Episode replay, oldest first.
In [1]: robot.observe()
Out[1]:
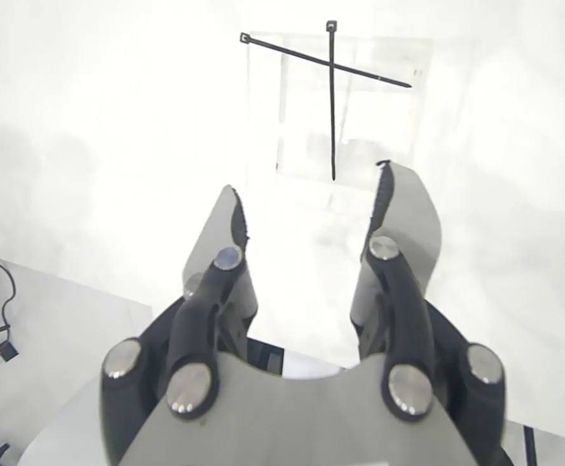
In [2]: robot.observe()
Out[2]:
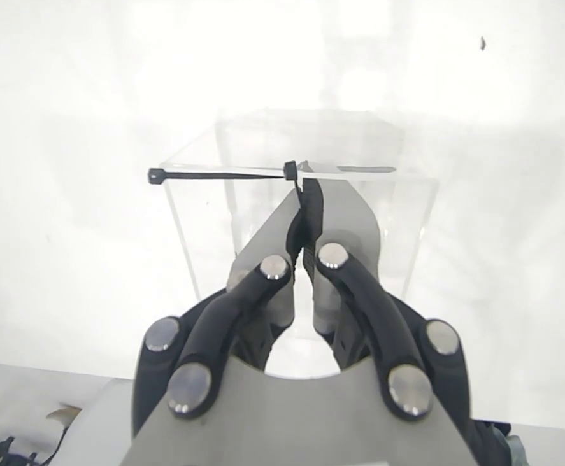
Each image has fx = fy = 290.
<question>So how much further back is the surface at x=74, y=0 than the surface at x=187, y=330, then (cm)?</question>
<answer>2.6 centimetres</answer>
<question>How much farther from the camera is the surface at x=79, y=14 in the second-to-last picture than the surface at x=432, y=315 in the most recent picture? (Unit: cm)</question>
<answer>3.7 centimetres</answer>
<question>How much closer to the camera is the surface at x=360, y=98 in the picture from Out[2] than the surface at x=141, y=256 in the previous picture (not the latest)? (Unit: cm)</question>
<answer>21.5 centimetres</answer>
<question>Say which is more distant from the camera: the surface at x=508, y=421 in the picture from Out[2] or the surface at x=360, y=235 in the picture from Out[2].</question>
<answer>the surface at x=508, y=421 in the picture from Out[2]</answer>
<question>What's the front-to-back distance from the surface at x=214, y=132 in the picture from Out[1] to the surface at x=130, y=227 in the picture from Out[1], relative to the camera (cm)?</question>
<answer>8.7 centimetres</answer>
